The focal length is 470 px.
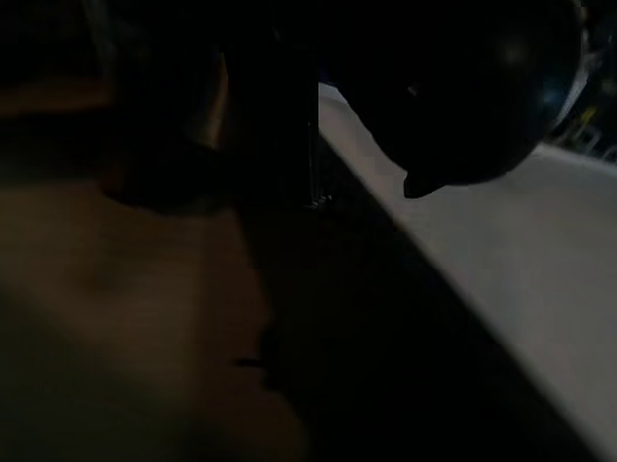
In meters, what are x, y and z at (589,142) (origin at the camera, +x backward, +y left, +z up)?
(-0.898, -0.547, 0.173)

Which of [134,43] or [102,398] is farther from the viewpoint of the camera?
[102,398]

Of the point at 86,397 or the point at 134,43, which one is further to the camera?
the point at 86,397

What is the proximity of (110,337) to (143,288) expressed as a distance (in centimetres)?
11.0

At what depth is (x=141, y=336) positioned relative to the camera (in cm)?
81.9

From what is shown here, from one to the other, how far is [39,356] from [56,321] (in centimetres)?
7.6

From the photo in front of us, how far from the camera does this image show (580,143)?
0.90 metres

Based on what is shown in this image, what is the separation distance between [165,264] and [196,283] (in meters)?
0.06

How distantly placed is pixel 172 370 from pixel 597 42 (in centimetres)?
94.8

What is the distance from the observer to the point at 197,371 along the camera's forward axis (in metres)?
0.88

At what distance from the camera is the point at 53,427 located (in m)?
0.84

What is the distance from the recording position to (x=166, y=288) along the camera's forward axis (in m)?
0.80

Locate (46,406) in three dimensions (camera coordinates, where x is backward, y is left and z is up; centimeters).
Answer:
(-82.9, 47.1, -31.6)

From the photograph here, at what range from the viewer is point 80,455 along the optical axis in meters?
0.89

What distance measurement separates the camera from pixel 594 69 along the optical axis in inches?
32.58

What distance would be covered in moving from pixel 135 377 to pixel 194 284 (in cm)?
21.5

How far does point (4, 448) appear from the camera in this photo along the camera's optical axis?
0.84 m

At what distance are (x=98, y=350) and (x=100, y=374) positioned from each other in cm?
5.2

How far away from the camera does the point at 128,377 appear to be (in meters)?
0.84

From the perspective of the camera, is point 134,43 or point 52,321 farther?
point 52,321

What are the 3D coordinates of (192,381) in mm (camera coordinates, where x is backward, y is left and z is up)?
(-884, 221, -290)
